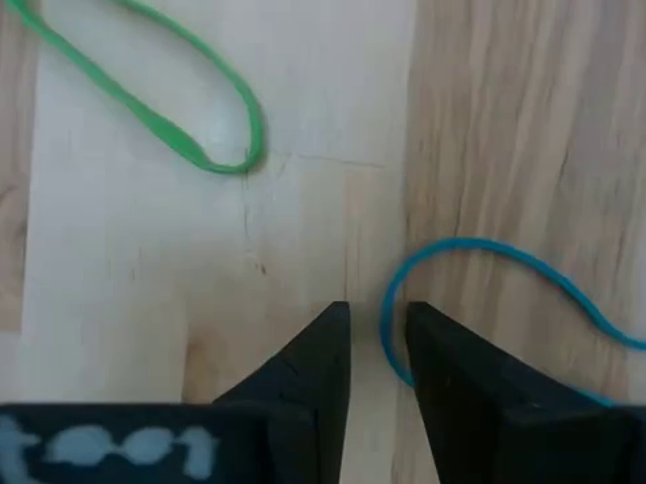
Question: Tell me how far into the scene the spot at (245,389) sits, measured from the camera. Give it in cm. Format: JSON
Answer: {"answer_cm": 6.5}

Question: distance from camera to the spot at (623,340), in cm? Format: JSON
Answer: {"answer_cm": 9.8}

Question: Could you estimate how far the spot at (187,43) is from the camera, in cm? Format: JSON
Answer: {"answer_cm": 9.8}

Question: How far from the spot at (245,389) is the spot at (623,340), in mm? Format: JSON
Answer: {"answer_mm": 89}

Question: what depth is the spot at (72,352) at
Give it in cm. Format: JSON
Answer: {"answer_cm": 11.0}

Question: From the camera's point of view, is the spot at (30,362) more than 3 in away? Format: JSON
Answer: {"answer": true}

